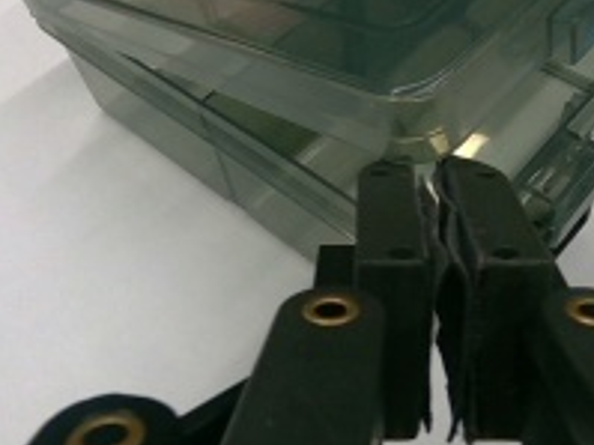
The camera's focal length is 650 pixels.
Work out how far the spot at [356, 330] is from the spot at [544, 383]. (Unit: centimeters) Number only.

2.4

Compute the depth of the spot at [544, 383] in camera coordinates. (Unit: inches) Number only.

2.9

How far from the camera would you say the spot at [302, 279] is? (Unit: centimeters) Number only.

16.2

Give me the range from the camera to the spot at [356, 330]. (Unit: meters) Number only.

0.072

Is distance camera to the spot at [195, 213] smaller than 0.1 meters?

no

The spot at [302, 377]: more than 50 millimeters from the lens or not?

yes

